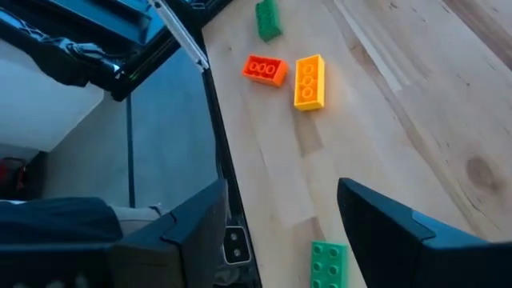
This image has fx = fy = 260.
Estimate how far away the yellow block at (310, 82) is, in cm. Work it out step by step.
Actual span ≈ 3.6 cm
Edges: (295, 82), (324, 82)
Span in pixels = 324 - 295 = 29 px
Depth = focal length * actual span / span in pixels = 260 * 3.6 / 29 = 32.3 cm
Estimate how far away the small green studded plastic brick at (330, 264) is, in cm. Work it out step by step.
Actual span ≈ 3.4 cm
Edges: (311, 264), (346, 264)
Span in pixels = 346 - 311 = 35 px
Depth = focal length * actual span / span in pixels = 260 * 3.4 / 35 = 25.3 cm
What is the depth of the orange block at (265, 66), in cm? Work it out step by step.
Actual span ≈ 3.8 cm
Edges: (262, 82), (268, 57)
Span in pixels = sqrt((268 - 262)^2 + (82 - 57)^2) = 26 px
Depth = focal length * actual span / span in pixels = 260 * 3.8 / 26 = 38.0 cm
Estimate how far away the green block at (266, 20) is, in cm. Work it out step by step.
Actual span ≈ 3.3 cm
Edges: (258, 22), (278, 18)
Span in pixels = sqrt((278 - 258)^2 + (22 - 18)^2) = 20 px
Depth = focal length * actual span / span in pixels = 260 * 3.3 / 20 = 42.9 cm
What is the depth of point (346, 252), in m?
0.261
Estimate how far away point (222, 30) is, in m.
0.498
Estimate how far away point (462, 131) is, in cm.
24.1
